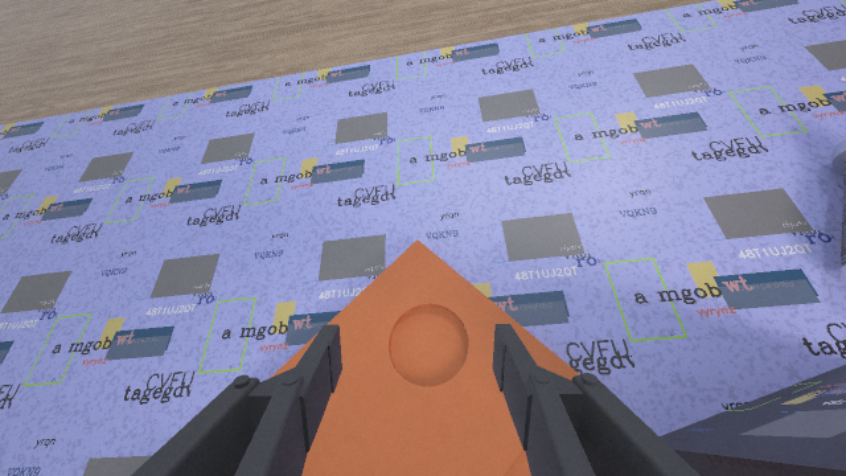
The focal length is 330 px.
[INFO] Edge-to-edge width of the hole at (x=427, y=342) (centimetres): 5.3 cm
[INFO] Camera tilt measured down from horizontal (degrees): 60 degrees
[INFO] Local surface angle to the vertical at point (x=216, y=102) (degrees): 90 degrees
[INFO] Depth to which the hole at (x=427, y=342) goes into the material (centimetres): 0.6 cm
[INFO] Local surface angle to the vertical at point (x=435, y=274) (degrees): 90 degrees
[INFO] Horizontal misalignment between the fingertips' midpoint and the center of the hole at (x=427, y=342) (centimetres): 1.9 cm
